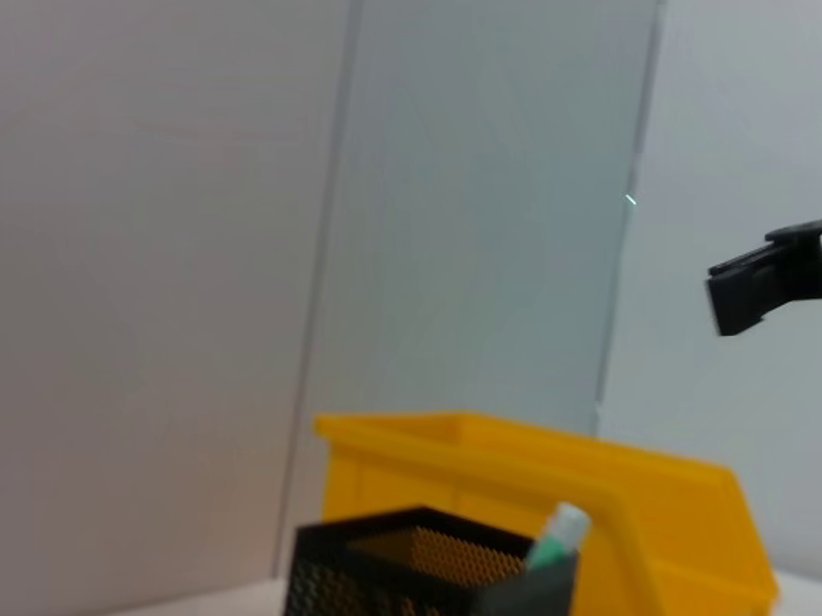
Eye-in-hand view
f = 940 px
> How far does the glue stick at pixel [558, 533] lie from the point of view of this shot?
0.323 meters
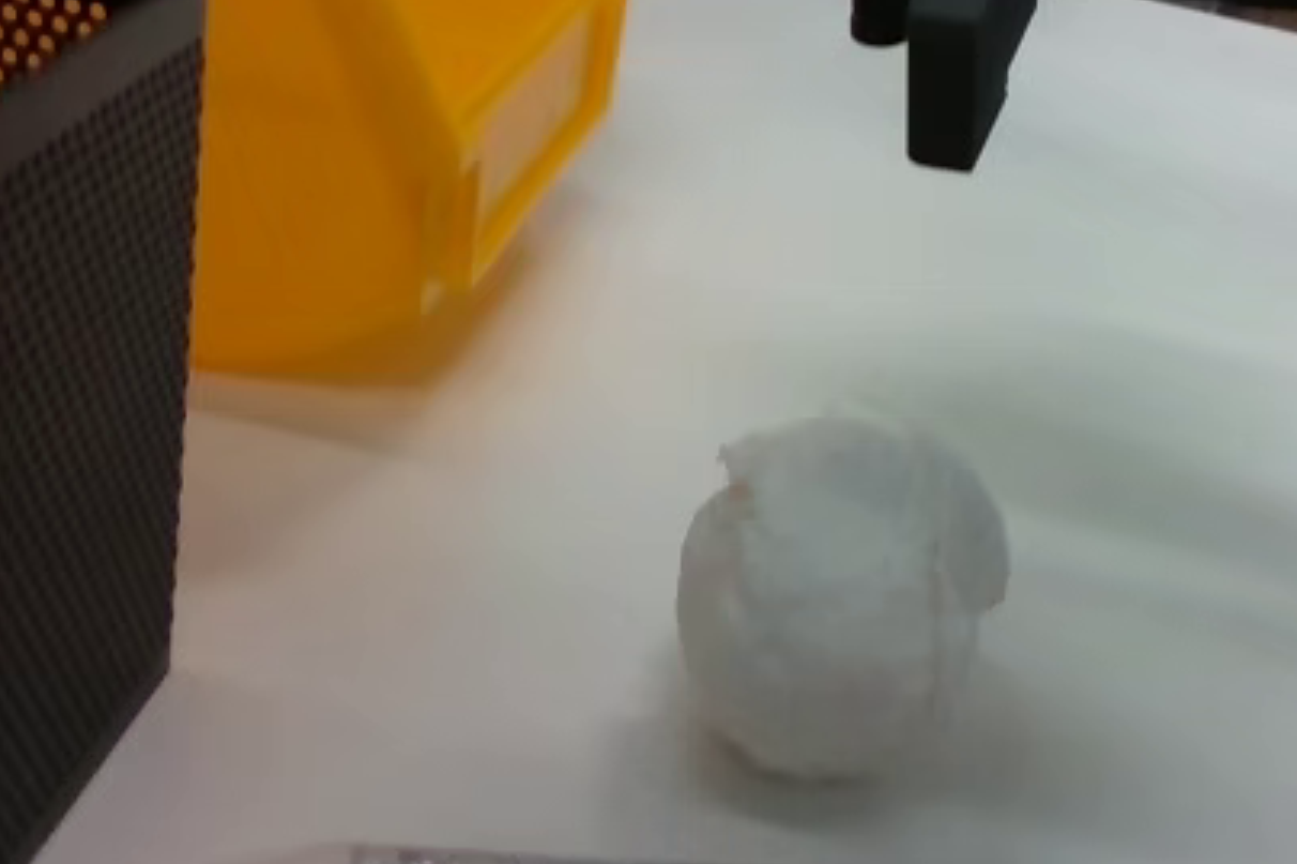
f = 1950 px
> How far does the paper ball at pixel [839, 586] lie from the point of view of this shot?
0.274 meters
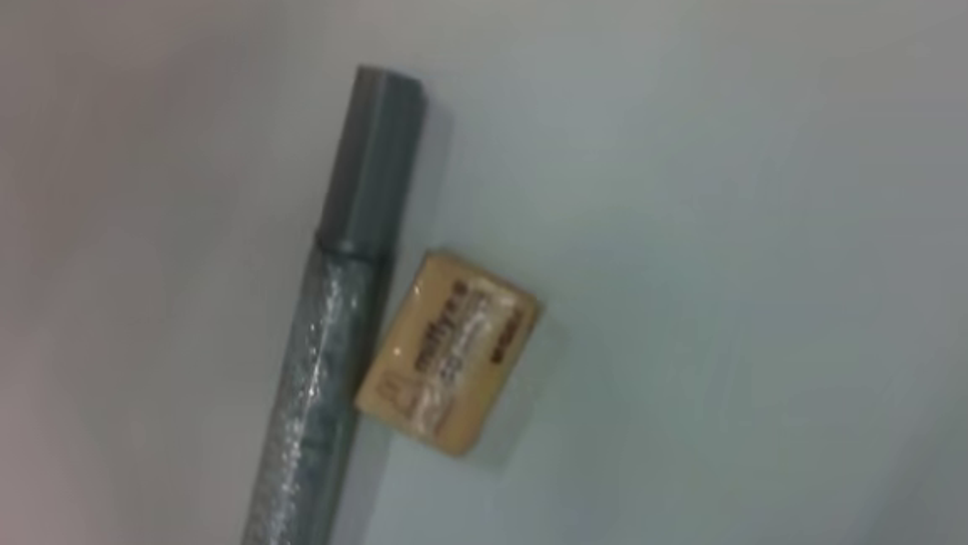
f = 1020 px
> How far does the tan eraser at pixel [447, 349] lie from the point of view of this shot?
0.180 meters
